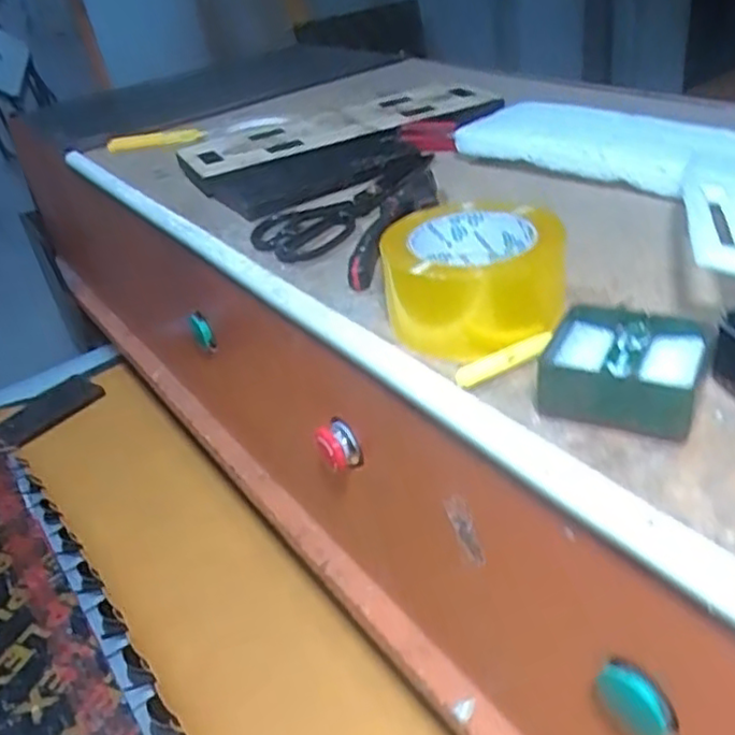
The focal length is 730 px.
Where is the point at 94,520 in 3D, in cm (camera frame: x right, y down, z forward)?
(-35.2, 19.7, 93.8)

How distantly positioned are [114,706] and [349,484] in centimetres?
33.9

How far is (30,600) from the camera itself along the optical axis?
824 millimetres

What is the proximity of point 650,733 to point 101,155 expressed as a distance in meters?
0.848

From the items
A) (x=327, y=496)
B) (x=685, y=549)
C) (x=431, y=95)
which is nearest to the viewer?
(x=685, y=549)

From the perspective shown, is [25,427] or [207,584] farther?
[25,427]

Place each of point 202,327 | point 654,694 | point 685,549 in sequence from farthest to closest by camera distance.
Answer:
point 202,327 → point 654,694 → point 685,549

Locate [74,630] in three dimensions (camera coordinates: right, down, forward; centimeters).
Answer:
(-31.4, 28.2, 78.3)

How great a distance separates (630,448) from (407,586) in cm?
33.0

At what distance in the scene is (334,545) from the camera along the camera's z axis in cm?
66.3

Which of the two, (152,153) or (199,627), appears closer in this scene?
(199,627)

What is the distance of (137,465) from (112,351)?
278mm

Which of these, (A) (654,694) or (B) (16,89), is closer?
(A) (654,694)

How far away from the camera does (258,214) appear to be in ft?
2.215

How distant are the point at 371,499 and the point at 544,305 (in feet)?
0.833

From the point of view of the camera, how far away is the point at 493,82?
939mm

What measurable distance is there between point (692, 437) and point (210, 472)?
0.627 metres

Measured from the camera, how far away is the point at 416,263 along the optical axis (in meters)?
0.441

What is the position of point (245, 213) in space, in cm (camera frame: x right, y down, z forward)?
(-11.3, -14.3, 67.6)

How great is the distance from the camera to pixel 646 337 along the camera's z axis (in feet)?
1.284

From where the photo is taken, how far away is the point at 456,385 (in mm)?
413

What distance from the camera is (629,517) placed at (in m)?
0.315

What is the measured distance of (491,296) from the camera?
43.0 cm
